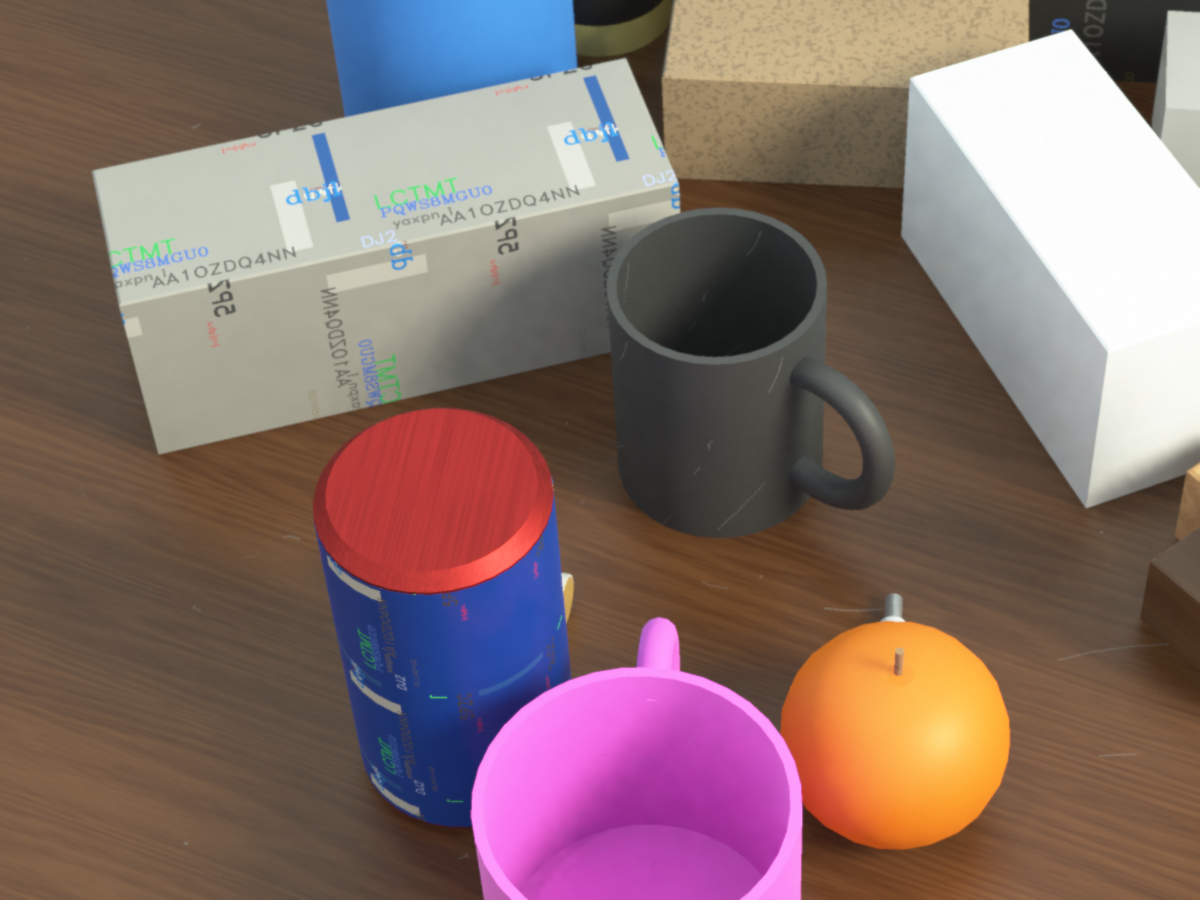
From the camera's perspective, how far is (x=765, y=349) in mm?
794

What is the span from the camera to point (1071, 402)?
837 mm

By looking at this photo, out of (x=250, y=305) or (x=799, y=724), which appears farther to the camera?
(x=250, y=305)

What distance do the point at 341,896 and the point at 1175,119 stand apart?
39.3 centimetres

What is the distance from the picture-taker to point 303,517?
86.7cm

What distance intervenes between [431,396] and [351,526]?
0.656ft

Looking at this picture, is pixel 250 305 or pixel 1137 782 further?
pixel 250 305

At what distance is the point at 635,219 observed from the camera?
2.838ft

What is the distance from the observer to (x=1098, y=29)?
3.189 feet

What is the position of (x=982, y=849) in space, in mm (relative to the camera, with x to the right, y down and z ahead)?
(113, 118, 771)

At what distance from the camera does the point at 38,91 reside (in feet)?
3.334

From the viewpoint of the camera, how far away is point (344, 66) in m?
0.939

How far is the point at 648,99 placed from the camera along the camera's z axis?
3.268ft

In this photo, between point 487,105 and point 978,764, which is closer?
point 978,764

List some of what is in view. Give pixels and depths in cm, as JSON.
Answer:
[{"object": "mug", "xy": [738, 410], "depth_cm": 80.7}]

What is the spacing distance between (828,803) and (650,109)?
0.342 meters

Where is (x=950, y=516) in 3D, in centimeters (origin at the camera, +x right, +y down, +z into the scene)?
(11.5, 2.2, 85.4)

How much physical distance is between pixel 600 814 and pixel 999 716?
0.394 ft
